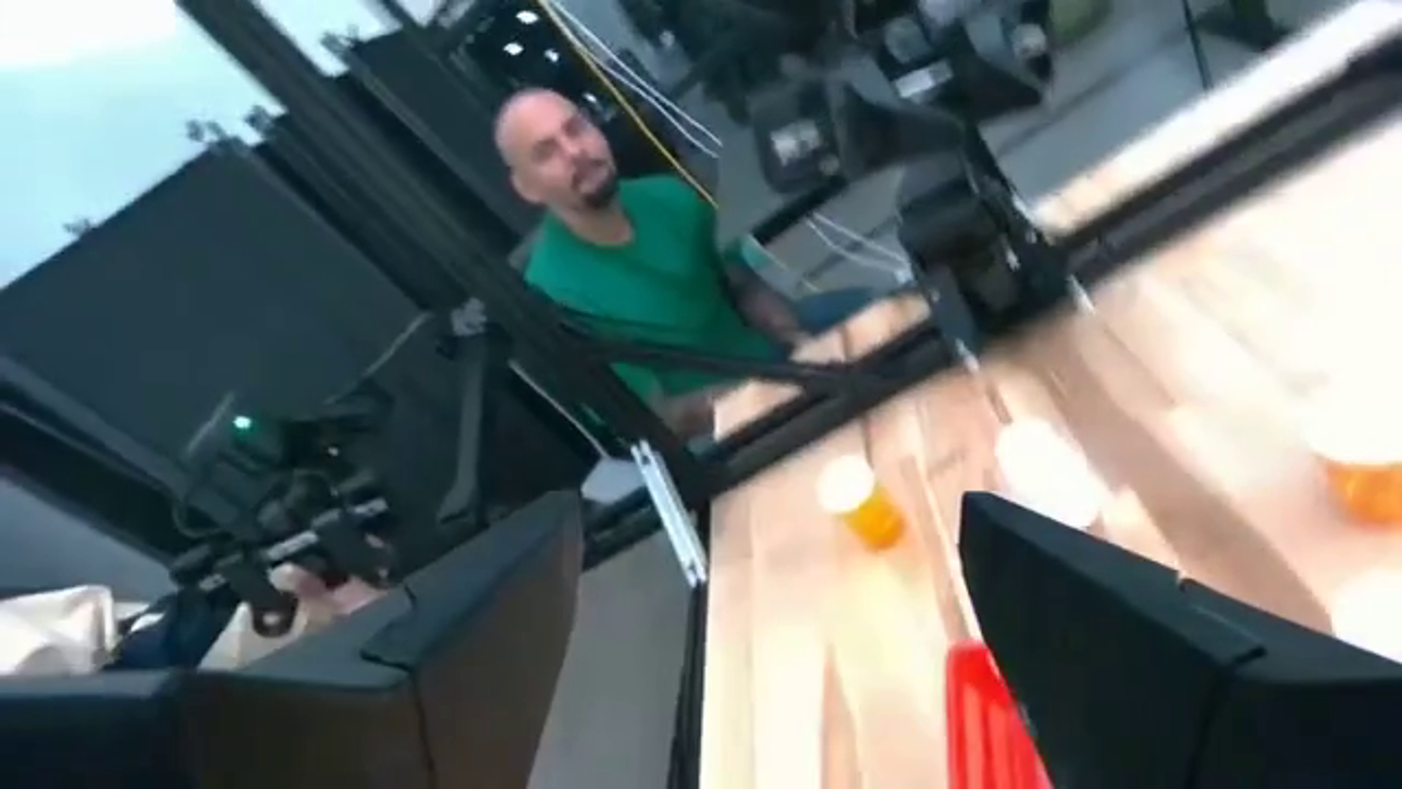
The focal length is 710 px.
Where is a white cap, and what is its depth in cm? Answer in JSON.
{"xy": [848, 478], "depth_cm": 55.4}
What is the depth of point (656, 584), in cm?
73.5
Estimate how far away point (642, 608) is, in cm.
71.8
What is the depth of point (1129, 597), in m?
0.070
